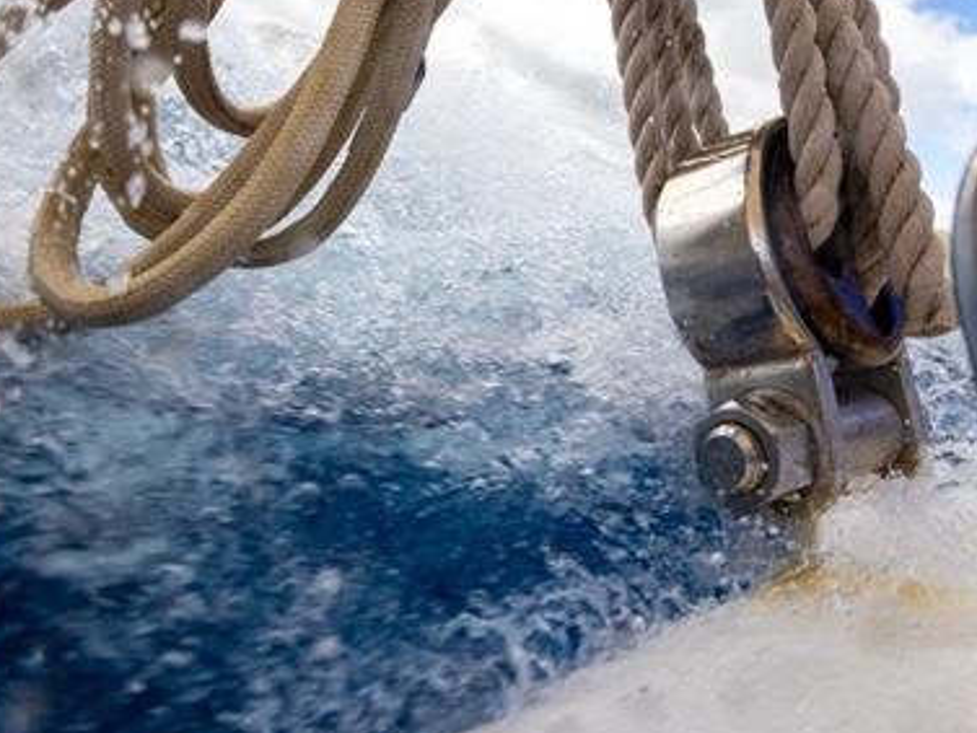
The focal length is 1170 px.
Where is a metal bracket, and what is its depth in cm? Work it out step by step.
Location: (778, 332)
Edge pixels: (706, 151), (835, 493)
Apparent size = sqrt((835 - 706)^2 + (493 - 151)^2) = 366 px
Real size: about 12.2 cm
Distance = focal length * real size / apparent size = 1170 * 12.2 / 366 = 39.0 cm
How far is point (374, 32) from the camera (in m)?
0.43
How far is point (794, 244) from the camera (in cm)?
39.0
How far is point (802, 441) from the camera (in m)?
0.38
